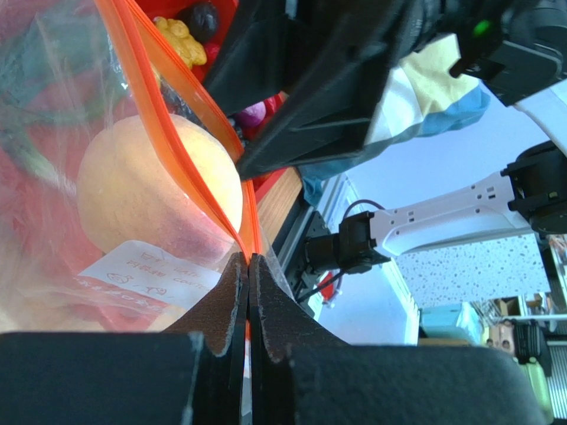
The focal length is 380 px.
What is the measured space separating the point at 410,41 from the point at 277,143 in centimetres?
8.8

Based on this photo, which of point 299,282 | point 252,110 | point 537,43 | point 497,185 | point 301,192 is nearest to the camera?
point 537,43

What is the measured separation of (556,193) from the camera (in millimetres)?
443

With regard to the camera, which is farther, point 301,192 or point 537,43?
point 301,192

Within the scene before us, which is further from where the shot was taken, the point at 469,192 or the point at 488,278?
the point at 488,278

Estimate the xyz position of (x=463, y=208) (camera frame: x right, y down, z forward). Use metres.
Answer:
(0.232, -0.006, 0.516)

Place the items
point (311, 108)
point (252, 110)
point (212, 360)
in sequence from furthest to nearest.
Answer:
point (252, 110), point (311, 108), point (212, 360)

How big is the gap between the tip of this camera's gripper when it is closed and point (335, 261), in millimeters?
522

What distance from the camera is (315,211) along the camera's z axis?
758 millimetres

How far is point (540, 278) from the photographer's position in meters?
2.444

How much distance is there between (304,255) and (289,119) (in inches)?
19.88

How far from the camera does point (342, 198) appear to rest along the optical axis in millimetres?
887

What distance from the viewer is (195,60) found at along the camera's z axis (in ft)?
1.717

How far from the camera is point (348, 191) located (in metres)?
0.922

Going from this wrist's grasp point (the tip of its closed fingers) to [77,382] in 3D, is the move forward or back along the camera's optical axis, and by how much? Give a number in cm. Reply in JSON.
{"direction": "back", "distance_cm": 12.0}

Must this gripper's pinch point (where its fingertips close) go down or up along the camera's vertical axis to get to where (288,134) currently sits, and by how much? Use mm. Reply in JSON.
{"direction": "up", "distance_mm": 62}

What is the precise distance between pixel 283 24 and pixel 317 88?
0.210 feet

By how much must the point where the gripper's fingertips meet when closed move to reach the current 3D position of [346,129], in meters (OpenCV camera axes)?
(0.049, -0.068, 0.074)

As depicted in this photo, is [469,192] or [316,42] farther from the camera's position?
[469,192]

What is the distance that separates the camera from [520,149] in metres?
0.759

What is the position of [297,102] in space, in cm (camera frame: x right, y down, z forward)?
(0.7, -5.5, 19.4)

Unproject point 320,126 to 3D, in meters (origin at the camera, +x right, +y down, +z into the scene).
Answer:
(0.019, -0.046, 0.210)

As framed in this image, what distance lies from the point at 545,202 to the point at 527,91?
0.712 feet

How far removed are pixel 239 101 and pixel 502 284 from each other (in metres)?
2.746

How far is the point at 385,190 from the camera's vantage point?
3.009ft

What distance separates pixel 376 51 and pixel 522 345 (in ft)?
13.516

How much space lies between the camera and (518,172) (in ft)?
1.582
